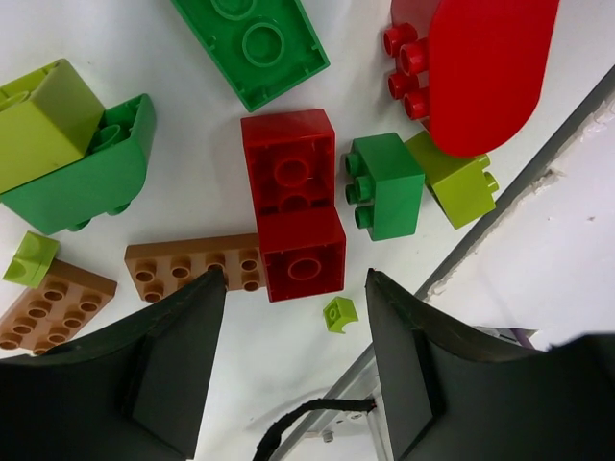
From the yellow-green brick located at (50,110), is the gripper toward the left or right edge of the image?
A: right
B: left
A
Considering only the image's vertical axis, to reach the green curved brick located at (99,184), which way does the yellow-green brick located at (50,110) need to move?
A: up
B: down
B
is the claw on the right of the green curved brick located at (99,184)?
A: No
B: Yes
B
